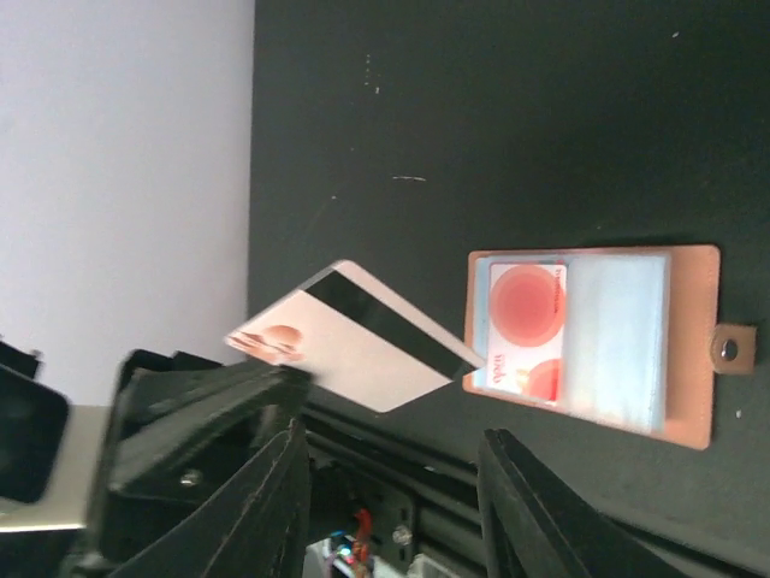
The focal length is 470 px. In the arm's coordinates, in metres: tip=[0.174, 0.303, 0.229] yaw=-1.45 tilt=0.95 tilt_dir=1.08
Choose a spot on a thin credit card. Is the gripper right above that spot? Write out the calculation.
Thin credit card: at (343, 328)
Where the gripper would land: (715, 363)
Gap right in the picture ≈ -0.051 m
Gap up in the picture ≈ 0.023 m
Picture right, in the arm's axes = (cos(yaw), sin(yaw)) = (cos(-1.45), sin(-1.45)) = (0.121, -0.993)
Picture up, in the arm's axes = (-sin(yaw), cos(yaw)) = (0.993, 0.121)
Move = gap right × picture right + gap up × picture up = -0.051 × (0.121, -0.993) + 0.023 × (0.993, 0.121) = (0.017, 0.053) m
New position = tip + move = (0.174, 0.303) + (0.017, 0.053) = (0.191, 0.356) m
Distance to move = √(0.017² + 0.053²) = 0.056 m
Lined up (within 0.02 m)? 0.056 ≥ 0.02, so no
